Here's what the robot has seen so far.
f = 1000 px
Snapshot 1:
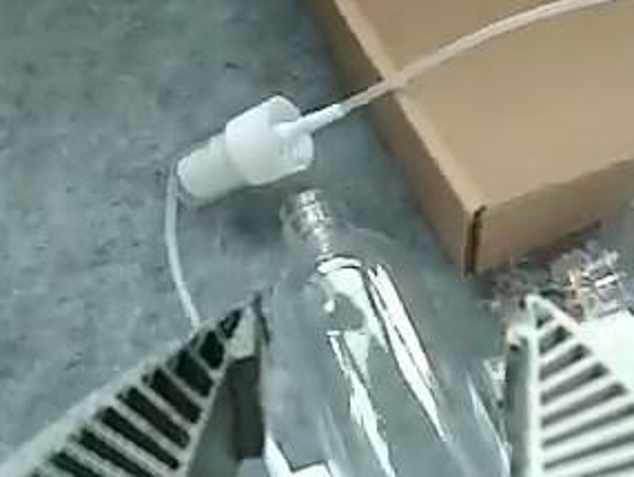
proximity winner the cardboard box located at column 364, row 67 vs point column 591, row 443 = point column 591, row 443
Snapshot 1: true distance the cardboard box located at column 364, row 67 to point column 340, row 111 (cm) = 1.9
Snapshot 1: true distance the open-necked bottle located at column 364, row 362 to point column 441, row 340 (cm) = 2.3
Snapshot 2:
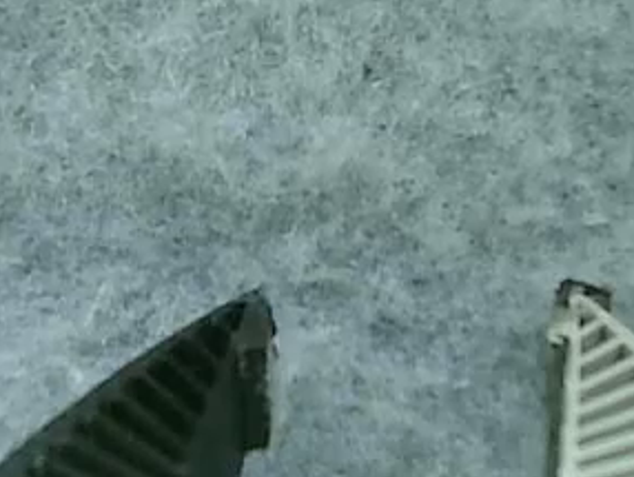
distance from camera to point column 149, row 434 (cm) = 10.2
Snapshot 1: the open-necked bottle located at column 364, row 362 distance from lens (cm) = 28.5
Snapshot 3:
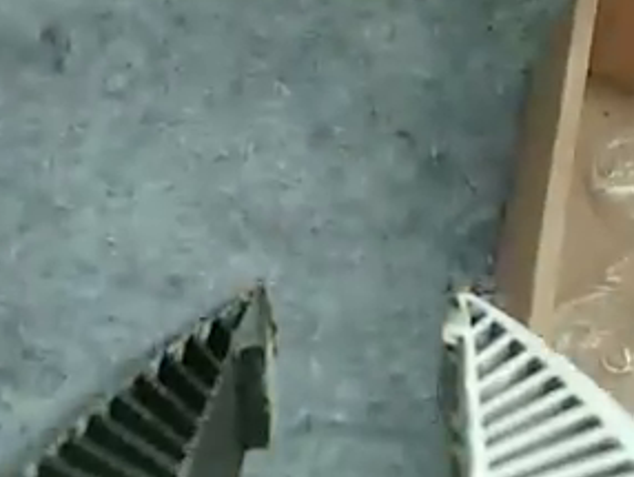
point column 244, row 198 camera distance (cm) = 25.9
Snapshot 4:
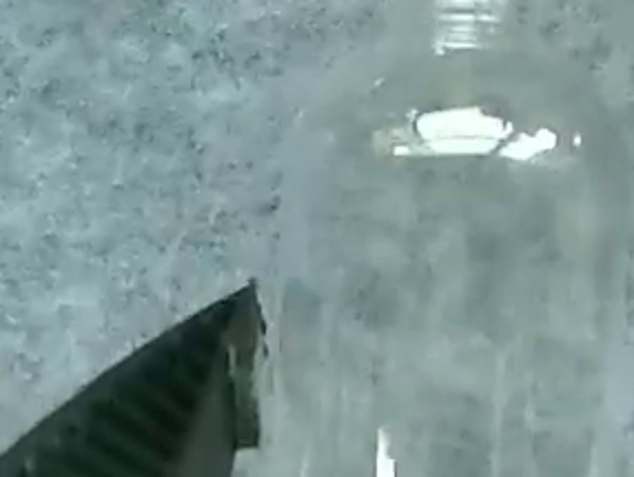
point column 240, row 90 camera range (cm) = 14.4
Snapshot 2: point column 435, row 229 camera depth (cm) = 13.1
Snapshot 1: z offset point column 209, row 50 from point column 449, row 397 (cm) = 5.6
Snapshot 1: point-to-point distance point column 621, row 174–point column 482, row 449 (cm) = 8.1
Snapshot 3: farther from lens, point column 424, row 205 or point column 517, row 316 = point column 424, row 205
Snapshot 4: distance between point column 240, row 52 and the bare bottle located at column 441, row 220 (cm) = 3.8
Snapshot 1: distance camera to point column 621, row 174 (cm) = 26.4
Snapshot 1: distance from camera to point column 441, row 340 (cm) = 28.5
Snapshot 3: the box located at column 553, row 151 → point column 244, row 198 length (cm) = 7.9
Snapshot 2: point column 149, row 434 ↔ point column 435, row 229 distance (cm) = 4.9
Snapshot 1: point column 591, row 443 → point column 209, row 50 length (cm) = 25.7
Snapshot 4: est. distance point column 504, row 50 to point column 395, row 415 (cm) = 5.4
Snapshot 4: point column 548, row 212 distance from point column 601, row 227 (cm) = 0.9
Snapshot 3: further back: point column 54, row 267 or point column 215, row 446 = point column 54, row 267
